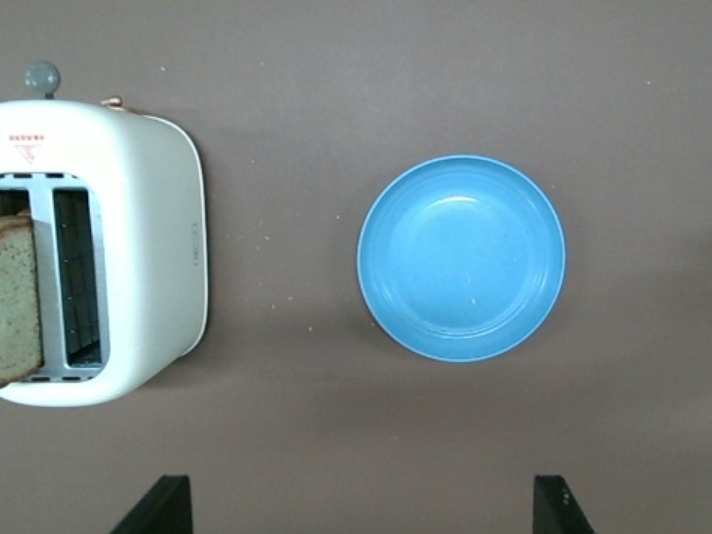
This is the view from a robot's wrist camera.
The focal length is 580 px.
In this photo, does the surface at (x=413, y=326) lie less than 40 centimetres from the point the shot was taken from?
No.
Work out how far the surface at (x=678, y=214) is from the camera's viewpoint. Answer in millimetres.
Approx. 551 millimetres.
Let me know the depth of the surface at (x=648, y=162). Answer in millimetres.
Approx. 546 millimetres.
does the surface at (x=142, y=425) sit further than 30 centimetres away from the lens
Yes.
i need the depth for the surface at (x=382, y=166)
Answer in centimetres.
Approx. 56.1 centimetres.
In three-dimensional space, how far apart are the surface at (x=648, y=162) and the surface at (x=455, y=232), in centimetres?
Approx. 20.2 centimetres.
